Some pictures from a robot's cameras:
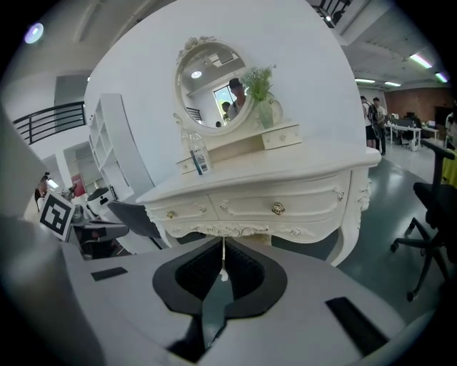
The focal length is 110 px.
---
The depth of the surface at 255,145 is 0.510 m.
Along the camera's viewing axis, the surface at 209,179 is 0.303 m out.
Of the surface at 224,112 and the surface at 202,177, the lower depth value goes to the surface at 202,177.
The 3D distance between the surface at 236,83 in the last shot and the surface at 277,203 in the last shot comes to 0.647 m.
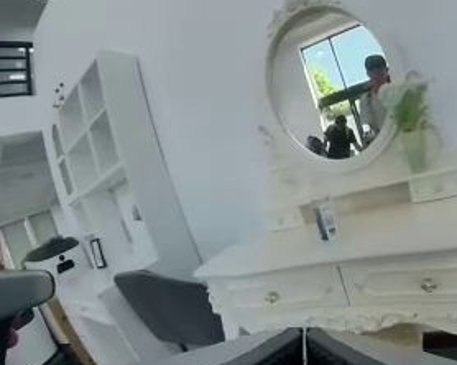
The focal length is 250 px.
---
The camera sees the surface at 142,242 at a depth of 1.754 m.
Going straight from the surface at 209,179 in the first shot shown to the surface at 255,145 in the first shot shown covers 0.328 m.
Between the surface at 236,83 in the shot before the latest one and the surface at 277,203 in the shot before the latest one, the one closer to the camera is the surface at 277,203 in the shot before the latest one.
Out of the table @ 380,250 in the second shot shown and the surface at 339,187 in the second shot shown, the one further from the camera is the surface at 339,187 in the second shot shown.
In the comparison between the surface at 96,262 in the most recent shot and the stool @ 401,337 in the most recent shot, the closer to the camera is the stool @ 401,337 in the most recent shot.
